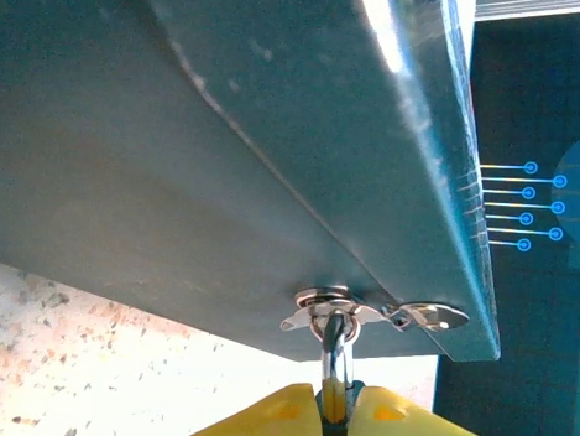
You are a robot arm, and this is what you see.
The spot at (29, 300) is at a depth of 4.6 inches.
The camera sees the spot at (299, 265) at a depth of 3.2 inches.
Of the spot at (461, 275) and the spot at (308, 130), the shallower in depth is the spot at (308, 130).
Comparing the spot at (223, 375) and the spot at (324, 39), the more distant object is the spot at (223, 375).
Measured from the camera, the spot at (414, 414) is 2.9 inches away.
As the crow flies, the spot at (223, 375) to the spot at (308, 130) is 6.2 inches.
